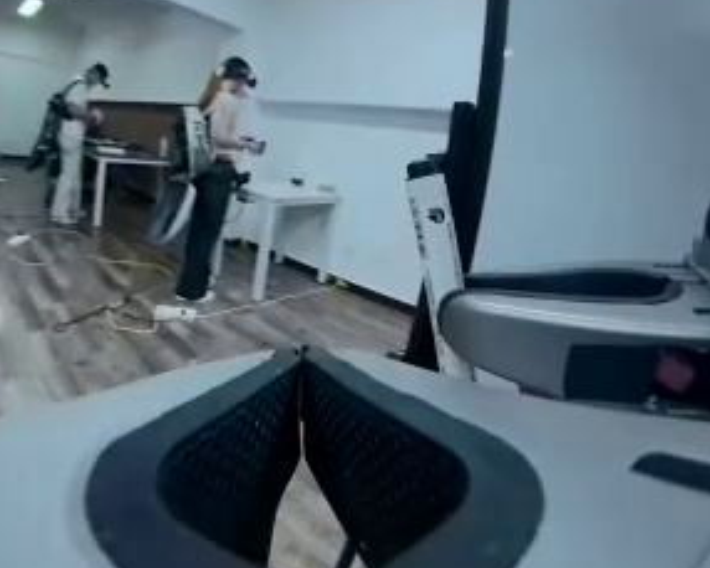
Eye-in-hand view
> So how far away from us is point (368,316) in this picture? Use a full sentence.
The depth at point (368,316) is 2.66m.
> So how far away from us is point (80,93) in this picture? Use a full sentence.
The depth at point (80,93) is 2.32m.
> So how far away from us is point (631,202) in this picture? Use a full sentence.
The depth at point (631,202) is 0.32m.
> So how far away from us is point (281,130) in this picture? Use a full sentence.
The depth at point (281,130) is 2.93m.
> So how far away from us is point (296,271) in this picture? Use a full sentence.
The depth at point (296,271) is 3.12m.
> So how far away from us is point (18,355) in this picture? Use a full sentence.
The depth at point (18,355) is 1.30m.
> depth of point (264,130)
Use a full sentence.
Point (264,130) has a depth from the camera of 3.02m.
